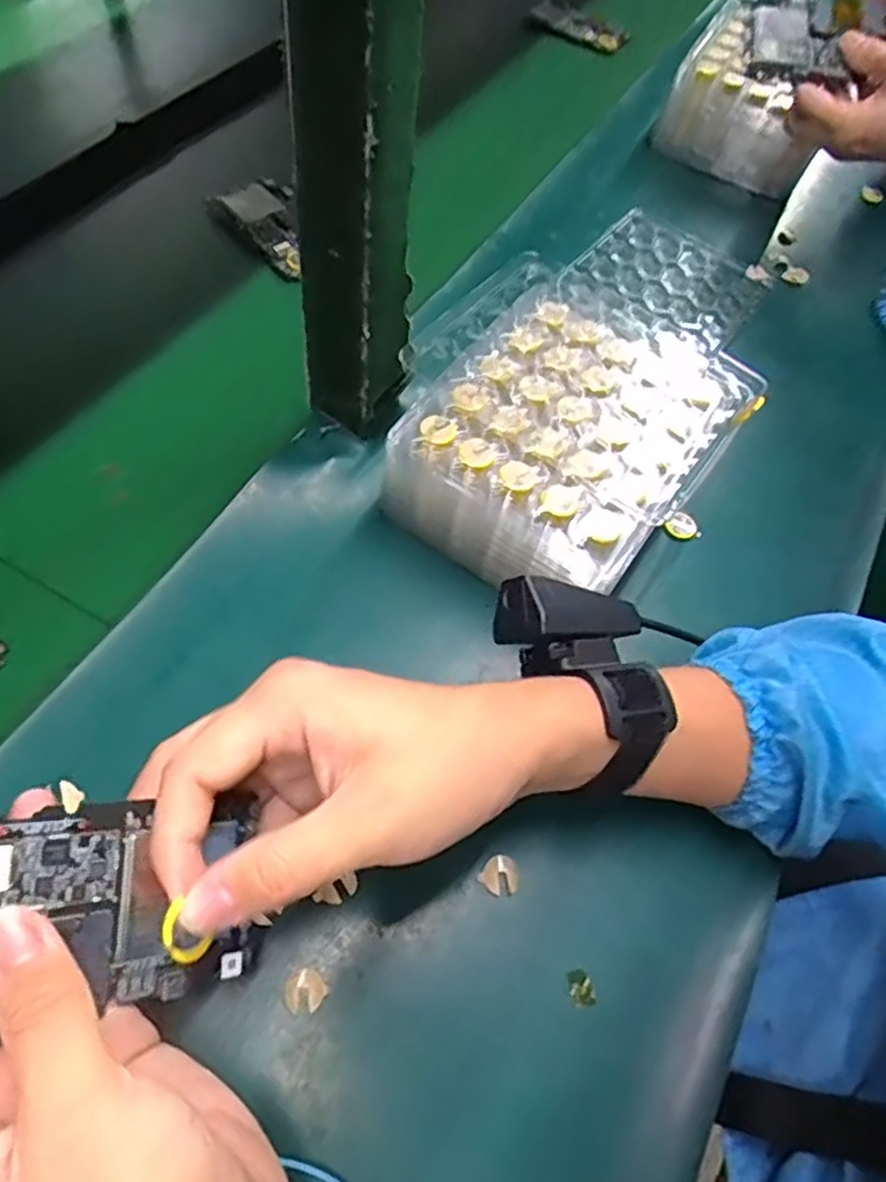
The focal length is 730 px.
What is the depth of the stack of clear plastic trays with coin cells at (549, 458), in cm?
43.5
